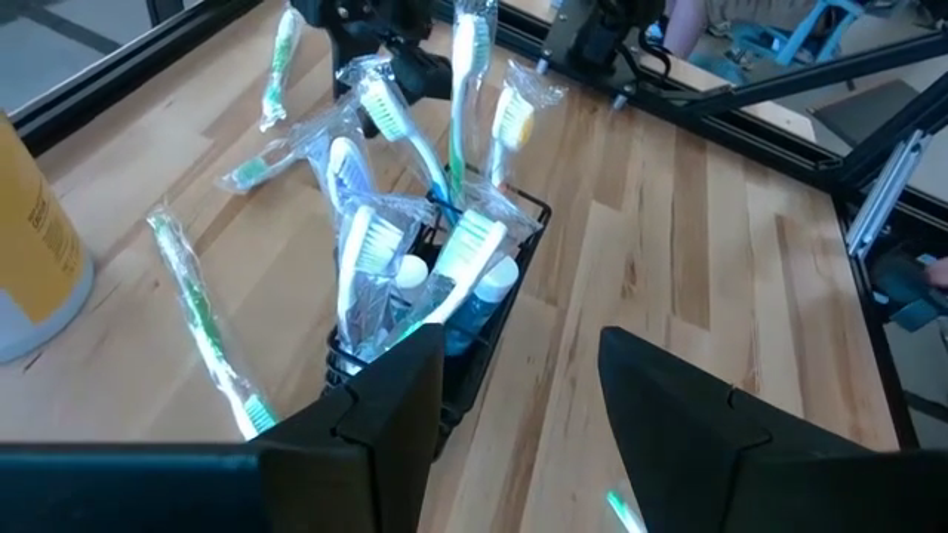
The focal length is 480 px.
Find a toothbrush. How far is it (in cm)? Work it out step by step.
Pixel: (511, 131)
Edges: (492, 134), (527, 141)
Apparent size = sqrt((527 - 492)^2 + (141 - 134)^2) = 36 px
Actual size: about 1.7 cm
Distance = focal length * actual size / apparent size = 480 * 1.7 / 36 = 22.7 cm
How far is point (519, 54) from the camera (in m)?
0.609
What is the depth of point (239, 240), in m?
0.350
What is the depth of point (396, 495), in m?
0.070
